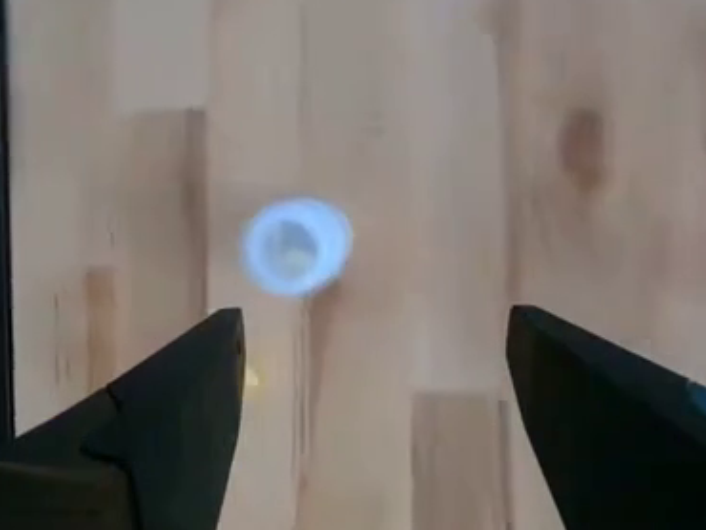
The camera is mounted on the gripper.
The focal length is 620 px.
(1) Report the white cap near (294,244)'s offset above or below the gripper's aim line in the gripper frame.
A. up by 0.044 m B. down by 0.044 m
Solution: B
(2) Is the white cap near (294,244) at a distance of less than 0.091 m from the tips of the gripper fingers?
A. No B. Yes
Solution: A
